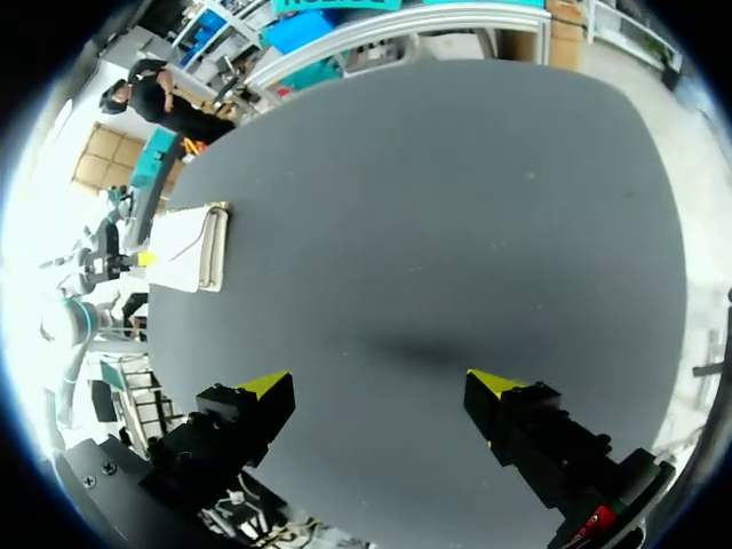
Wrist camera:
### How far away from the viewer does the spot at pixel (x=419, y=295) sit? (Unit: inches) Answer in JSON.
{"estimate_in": 8}

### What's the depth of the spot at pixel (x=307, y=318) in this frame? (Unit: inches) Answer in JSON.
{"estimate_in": 10}

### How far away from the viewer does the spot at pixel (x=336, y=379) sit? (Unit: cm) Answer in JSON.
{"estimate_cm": 23}

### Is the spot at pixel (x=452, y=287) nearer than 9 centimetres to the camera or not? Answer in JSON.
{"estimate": false}

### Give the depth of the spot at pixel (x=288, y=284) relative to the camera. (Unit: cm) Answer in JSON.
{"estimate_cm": 27}

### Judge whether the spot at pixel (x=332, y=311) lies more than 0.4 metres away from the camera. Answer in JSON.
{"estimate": false}

